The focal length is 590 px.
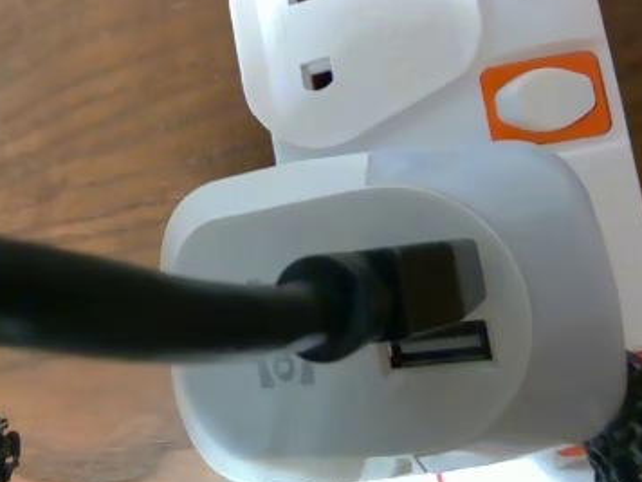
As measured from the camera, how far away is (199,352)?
34mm

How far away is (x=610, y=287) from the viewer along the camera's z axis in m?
0.080

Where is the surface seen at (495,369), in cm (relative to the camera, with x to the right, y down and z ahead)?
(2.2, 1.6, 7.9)

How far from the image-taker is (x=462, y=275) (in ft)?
0.200

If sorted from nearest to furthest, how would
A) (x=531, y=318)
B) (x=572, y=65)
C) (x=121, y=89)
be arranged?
1. (x=531, y=318)
2. (x=572, y=65)
3. (x=121, y=89)

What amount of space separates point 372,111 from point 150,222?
7.6cm

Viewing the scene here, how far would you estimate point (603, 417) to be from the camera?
0.267 ft

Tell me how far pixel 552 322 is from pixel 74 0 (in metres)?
0.155

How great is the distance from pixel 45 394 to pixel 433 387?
135 millimetres

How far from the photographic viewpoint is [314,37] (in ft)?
0.373

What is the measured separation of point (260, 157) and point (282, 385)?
0.249 feet

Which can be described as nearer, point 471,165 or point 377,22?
point 471,165

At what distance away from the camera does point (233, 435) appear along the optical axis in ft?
0.294

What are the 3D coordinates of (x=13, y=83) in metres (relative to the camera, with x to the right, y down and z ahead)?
(-0.095, -0.049, 0.170)

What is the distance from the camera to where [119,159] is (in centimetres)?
16.0

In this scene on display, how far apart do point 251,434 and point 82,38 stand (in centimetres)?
12.9

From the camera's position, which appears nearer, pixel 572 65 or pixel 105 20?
pixel 572 65

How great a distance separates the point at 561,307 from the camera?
0.257 feet

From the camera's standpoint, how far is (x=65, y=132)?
0.542ft

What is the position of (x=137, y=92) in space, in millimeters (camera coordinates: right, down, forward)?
(-51, -41, 158)

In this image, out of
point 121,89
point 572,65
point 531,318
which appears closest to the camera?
point 531,318

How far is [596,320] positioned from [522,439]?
0.018 metres

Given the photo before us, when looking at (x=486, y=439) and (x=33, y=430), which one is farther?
(x=33, y=430)
